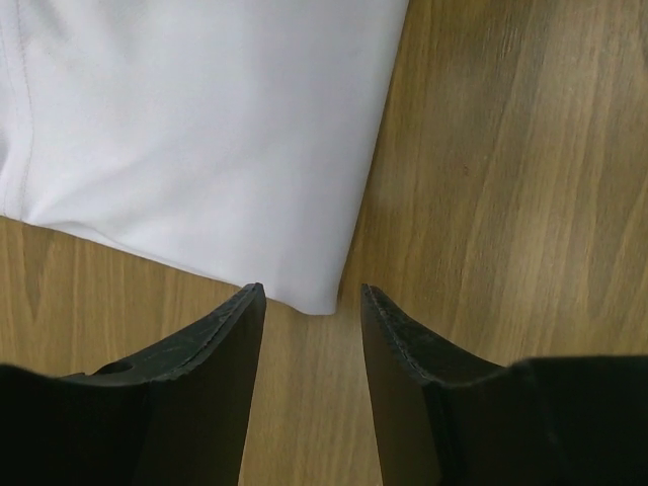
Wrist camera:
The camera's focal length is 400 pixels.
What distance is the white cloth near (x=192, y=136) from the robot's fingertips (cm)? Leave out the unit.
9.4

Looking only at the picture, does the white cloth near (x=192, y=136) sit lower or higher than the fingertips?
higher

